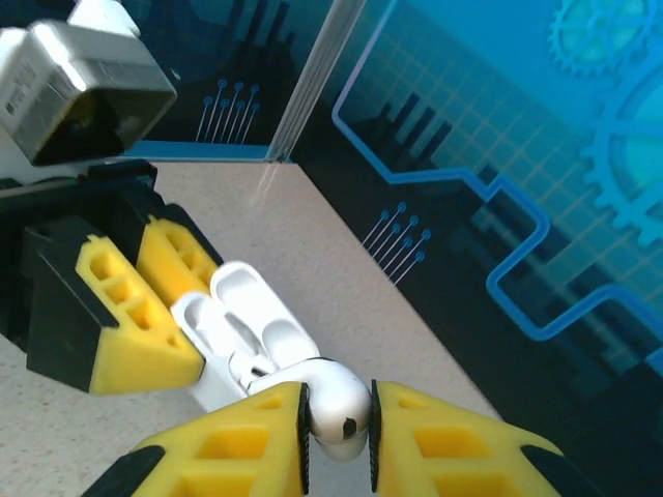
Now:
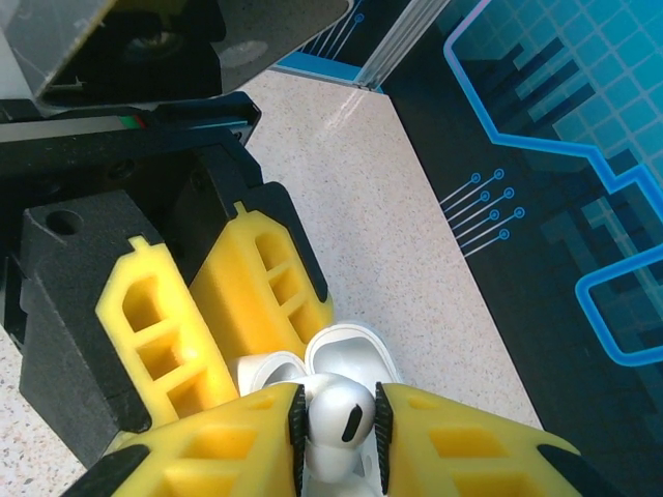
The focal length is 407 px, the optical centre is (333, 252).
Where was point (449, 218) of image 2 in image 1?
[373, 255]
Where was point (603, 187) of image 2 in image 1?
[480, 198]
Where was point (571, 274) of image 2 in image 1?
[480, 275]
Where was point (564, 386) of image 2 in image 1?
[505, 374]
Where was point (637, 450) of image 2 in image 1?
[576, 411]
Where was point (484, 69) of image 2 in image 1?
[367, 127]
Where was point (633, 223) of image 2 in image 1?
[510, 220]
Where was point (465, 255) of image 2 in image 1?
[395, 283]
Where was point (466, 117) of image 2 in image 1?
[364, 167]
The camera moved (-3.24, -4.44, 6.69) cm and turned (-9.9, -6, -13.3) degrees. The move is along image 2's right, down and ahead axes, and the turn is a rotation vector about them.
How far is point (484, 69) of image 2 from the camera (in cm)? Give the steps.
In image 1: (367, 127)
Lens distortion: small
With the camera's turn undone = (367, 127) rotated by (9.9, 6, 13.3) degrees = (453, 60)
Parallax in x = 453 − 484 = -31 px
Pixels from centre = 453 − 333 = 120 px
Depth = (focal length × move right − pixels from centre × move ahead) / parallax = (407 × (-3.24) − 120 × 6.69) / (-31) = (-1318.68 − 802.8) / (-31) = -2121.48 / (-31) = 68.4 cm
